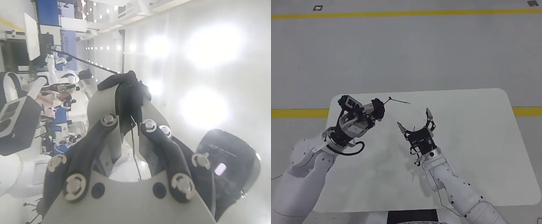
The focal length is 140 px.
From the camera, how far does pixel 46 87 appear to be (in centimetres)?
270.3

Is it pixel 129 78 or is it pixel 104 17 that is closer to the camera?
pixel 129 78

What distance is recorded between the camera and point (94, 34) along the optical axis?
6.552 metres

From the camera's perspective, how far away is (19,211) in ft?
10.725

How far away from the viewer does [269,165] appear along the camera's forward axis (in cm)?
376.5

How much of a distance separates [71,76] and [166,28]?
174.44 inches

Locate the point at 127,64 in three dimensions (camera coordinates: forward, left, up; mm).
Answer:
(6742, 414, 2426)

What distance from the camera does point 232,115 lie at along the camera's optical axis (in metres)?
4.184

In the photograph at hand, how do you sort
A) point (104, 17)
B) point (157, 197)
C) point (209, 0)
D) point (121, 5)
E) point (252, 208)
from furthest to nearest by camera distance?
point (104, 17)
point (121, 5)
point (252, 208)
point (209, 0)
point (157, 197)

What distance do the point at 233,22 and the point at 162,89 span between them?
304.1 centimetres

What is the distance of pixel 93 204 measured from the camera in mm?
62

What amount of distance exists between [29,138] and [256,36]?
4878 millimetres

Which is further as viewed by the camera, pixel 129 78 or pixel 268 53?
pixel 268 53

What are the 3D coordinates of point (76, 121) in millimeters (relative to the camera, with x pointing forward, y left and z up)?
(6904, 2863, -351)

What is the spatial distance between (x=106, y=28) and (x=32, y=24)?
17.515 ft

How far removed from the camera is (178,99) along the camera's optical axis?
5268 millimetres

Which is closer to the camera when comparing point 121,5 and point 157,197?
point 157,197

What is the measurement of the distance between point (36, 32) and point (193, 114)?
480.5 centimetres

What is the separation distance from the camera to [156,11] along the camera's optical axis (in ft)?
16.739

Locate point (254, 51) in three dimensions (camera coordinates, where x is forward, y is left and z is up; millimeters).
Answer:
(3453, -3007, 1575)

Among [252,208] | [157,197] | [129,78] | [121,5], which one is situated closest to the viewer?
[157,197]

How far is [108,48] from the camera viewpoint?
23.089 ft

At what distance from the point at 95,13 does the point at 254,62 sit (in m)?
6.578
